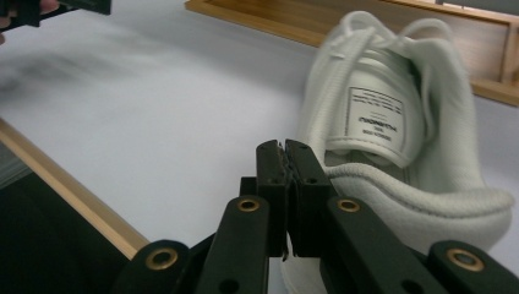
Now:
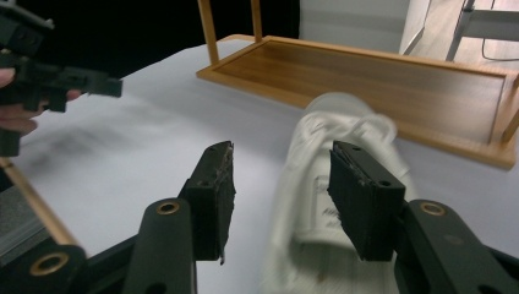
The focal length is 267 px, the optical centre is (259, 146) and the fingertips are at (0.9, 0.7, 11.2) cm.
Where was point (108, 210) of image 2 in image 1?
[104, 139]
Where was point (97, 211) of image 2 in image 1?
[90, 140]
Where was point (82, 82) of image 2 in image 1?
out of view
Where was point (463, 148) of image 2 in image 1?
[477, 85]
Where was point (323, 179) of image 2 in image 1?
[358, 89]
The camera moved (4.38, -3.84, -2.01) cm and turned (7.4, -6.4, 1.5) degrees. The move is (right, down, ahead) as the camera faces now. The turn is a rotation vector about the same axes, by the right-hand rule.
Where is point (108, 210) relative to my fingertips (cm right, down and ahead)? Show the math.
Match in image 1: (104, 139)
Lens distortion: small
Without the rotation = (104, 139) rotated by (-7.4, 6.4, -1.5) degrees = (141, 177)
Shift in x = 141 - 108 = 33 px
Pixels from centre = 141 - 259 = -118 px
Depth = (focal length · move right - pixels from centre · move ahead) / shift = (267 · 4.38 - (-118) · (-2.01)) / 33 = (1169.46 - 237.18) / 33 = 932.28 / 33 = 28.3 cm
Right of the camera = (x - centre x) · depth / focal length = (108 - 259) · 28.3 / 267 = -16.0 cm
Down from the camera = (y - centre y) · depth / focal length = (210 - 146) · 28.3 / 267 = 6.8 cm
From the fingertips = (right, down, depth) - fingertips = (-16.0, 6.8, 28.3) - (0.9, 0.7, 11.2) = (-16.9, 6.1, 17.1) cm
If I closed now, would that point be between the fingertips? no
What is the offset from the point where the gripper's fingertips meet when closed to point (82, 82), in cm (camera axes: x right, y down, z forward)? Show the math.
Match in image 1: out of view, so can't triangulate
Depth by eye ≈ 27.5 cm
Right of the camera ≈ -18.4 cm
Down from the camera ≈ -6.7 cm
From the fingertips = (right, down, depth) - fingertips = (-18.4, -6.7, 27.5) - (0.9, 0.7, 11.2) = (-19.3, -7.4, 16.3) cm
If I closed now, would that point be between the fingertips? no
